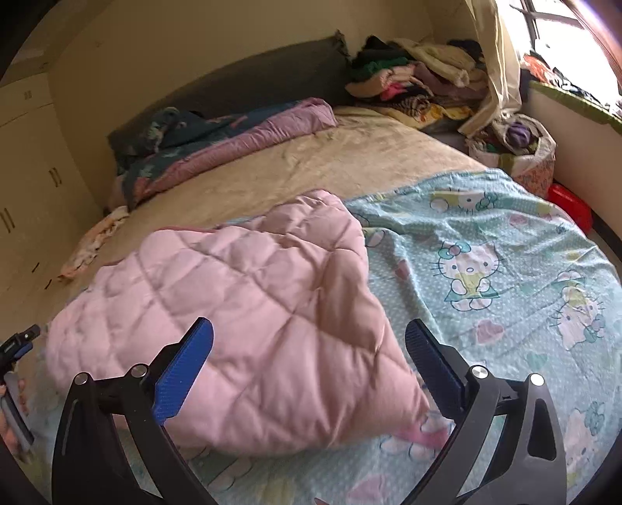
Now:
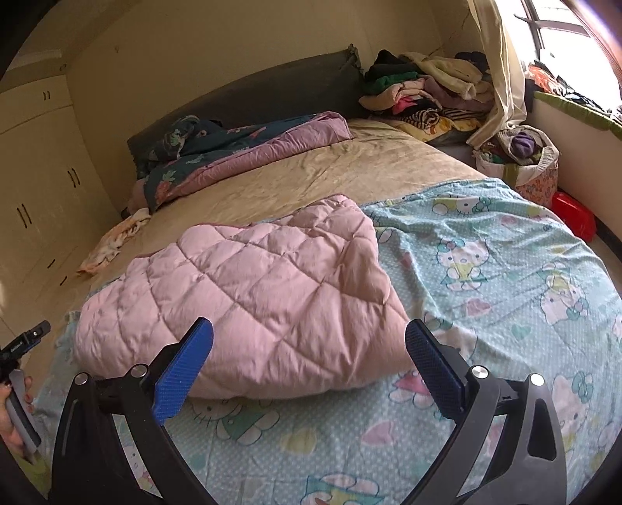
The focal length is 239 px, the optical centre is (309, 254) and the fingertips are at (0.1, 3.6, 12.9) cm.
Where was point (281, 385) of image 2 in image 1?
[243, 451]
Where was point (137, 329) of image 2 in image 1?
[92, 361]
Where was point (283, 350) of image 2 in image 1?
[243, 408]
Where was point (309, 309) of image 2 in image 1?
[275, 355]
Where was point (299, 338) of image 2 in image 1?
[263, 395]
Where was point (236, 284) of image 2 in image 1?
[189, 313]
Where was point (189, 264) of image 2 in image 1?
[144, 282]
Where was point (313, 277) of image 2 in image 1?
[282, 304]
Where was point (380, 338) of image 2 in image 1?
[370, 401]
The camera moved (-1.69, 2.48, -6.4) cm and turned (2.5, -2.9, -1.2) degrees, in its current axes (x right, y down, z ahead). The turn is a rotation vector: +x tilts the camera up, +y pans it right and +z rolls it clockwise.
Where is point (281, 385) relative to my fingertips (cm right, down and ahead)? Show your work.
Match in image 1: (243, 451)
Lens distortion: too large to triangulate
Estimated depth ≈ 17.6 cm
Right of the camera ≈ -2.3 cm
Down from the camera ≈ 10.8 cm
Offset = (right, down, depth) - fingertips = (-2.3, 10.8, 17.6) - (0.1, 3.6, 12.9) = (-2.4, 7.2, 4.7) cm
Is that point where the fingertips would close? no
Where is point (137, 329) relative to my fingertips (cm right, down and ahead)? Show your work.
Match in image 1: (92, 361)
Lens distortion: too large to triangulate
Estimated depth ≈ 22.5 cm
Right of the camera ≈ -21.0 cm
Down from the camera ≈ 9.1 cm
Offset = (right, down, depth) - fingertips = (-21.0, 9.1, 22.5) - (0.1, 3.6, 12.9) = (-21.1, 5.5, 9.6) cm
Is that point where the fingertips would close? no
